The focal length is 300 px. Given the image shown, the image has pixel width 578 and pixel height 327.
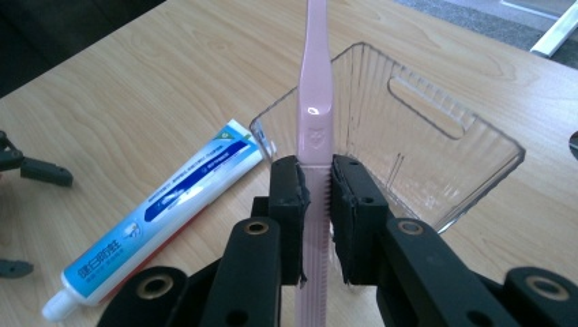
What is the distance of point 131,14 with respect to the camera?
1.12 metres

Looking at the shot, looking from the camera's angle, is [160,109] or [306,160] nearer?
[306,160]

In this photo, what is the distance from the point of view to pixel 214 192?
25.5 cm

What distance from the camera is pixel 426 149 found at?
189 mm

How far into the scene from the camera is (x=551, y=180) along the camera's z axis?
0.793 feet

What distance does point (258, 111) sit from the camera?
0.32m

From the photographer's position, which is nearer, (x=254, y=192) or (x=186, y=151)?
(x=254, y=192)

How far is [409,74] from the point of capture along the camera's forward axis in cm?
16.3

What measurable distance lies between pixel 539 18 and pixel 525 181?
1382mm

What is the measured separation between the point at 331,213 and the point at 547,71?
1.112 feet

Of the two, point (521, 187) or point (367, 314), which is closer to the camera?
point (367, 314)

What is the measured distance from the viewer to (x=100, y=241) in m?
0.22

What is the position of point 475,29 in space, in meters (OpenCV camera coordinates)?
(0.768, -0.551, 1.209)

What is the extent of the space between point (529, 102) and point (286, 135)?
251 mm

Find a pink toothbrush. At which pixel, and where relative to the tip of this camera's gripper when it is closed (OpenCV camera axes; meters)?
(315,102), offset (0.000, -0.025, -0.019)

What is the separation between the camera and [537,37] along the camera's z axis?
44.72 inches

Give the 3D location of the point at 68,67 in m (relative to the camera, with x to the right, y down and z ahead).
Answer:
(-0.300, -0.131, 0.401)

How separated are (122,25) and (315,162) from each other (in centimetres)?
131.9
